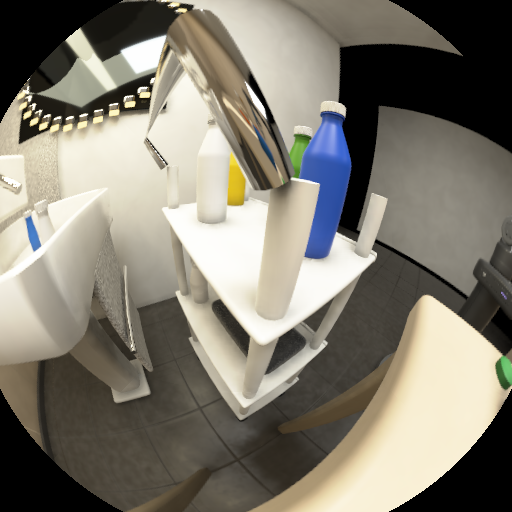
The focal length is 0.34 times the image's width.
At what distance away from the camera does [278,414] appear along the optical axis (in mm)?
553

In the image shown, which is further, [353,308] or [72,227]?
[353,308]

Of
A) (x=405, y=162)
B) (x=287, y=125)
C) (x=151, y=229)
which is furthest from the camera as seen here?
(x=405, y=162)

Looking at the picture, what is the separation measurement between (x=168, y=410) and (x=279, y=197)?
3.043 feet

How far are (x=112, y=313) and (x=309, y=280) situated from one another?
1.313 ft

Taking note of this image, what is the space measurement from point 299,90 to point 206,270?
155.1 centimetres

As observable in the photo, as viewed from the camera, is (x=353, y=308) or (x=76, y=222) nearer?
(x=76, y=222)

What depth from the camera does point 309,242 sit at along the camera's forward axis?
0.729 feet

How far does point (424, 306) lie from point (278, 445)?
0.805 meters

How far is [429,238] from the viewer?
1.928m

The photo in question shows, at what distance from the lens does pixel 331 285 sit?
0.612ft

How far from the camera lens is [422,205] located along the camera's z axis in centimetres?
191.3

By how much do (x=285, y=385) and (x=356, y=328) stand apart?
0.775 m

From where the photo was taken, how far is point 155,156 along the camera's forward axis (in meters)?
0.304

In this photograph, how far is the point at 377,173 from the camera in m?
2.450

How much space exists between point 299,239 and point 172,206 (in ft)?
1.267

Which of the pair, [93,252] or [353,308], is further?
[353,308]

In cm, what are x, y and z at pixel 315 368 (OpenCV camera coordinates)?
(32.6, 61.7, 77.7)

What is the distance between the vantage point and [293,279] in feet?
0.390

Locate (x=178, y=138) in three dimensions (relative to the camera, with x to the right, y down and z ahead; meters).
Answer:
(-0.404, -0.612, 0.698)

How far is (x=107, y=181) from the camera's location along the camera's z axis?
576mm

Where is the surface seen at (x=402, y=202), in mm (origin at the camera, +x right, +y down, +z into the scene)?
(2615, -955, 2222)

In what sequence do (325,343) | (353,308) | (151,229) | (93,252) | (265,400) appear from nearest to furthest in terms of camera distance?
1. (93,252)
2. (325,343)
3. (265,400)
4. (151,229)
5. (353,308)
